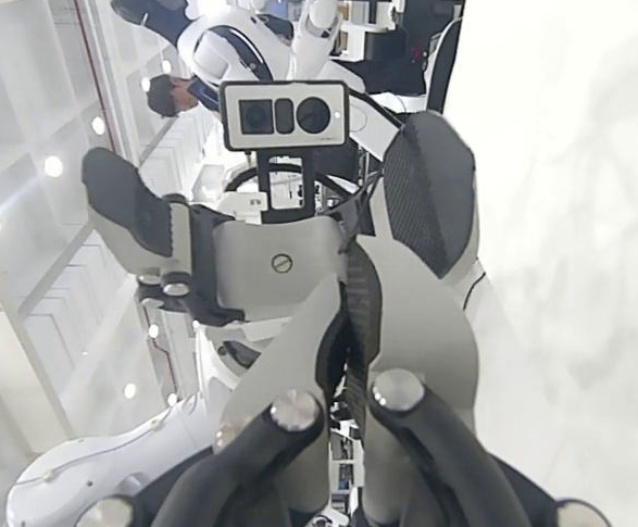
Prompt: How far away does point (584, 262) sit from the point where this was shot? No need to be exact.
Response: about 0.27 m

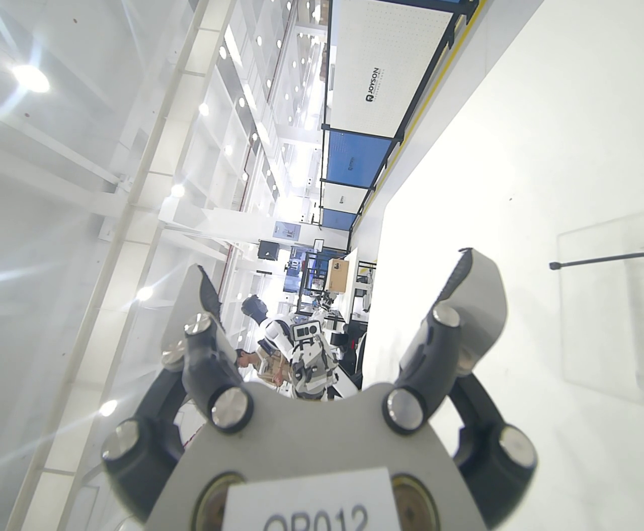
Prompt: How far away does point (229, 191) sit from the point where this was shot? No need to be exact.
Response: about 5.36 m

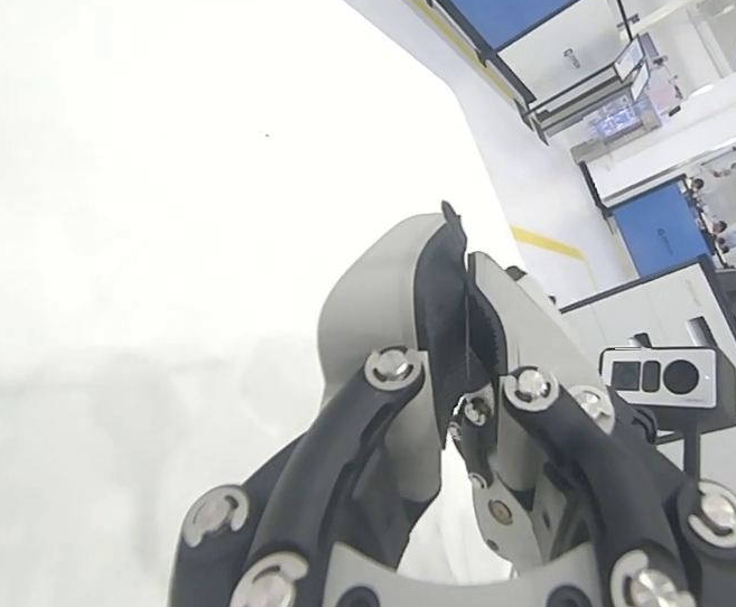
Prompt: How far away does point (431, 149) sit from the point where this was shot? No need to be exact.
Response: about 0.55 m

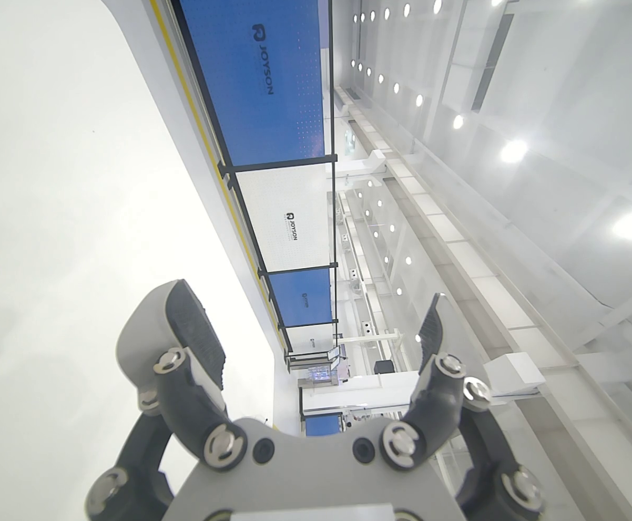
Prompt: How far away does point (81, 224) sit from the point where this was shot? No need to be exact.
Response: about 0.22 m

